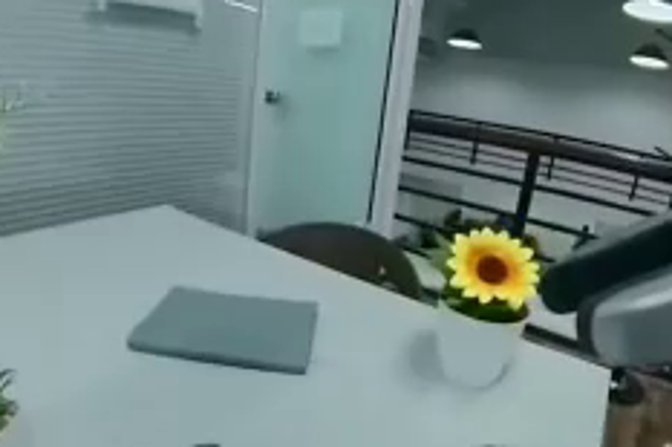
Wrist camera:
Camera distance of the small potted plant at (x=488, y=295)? 43.0 centimeters
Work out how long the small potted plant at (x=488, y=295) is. 18.2 centimeters
